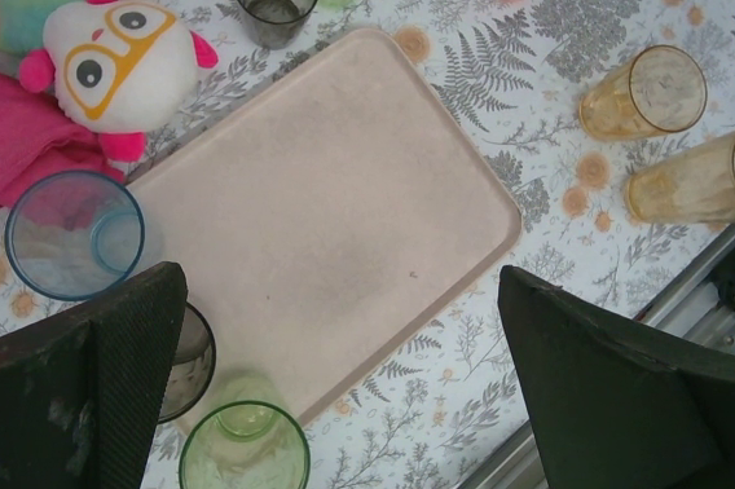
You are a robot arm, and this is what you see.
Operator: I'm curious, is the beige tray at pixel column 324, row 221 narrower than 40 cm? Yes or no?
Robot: yes
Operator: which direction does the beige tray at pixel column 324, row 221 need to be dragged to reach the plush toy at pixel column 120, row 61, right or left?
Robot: left
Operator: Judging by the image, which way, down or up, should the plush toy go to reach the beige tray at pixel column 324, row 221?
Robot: down
